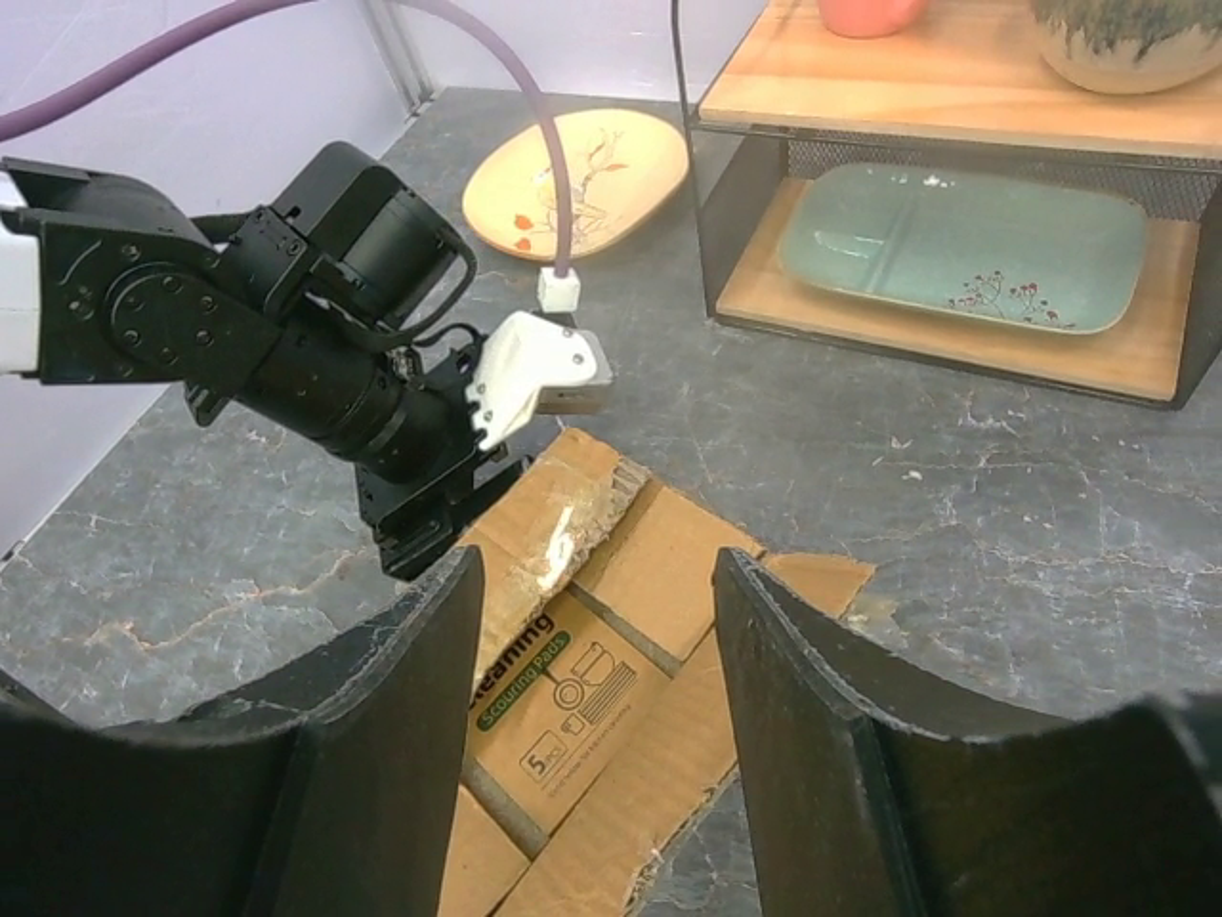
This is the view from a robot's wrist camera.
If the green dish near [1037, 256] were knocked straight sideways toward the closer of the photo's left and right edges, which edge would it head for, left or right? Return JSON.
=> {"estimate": "right"}
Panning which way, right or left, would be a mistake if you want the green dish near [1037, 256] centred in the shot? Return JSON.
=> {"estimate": "left"}
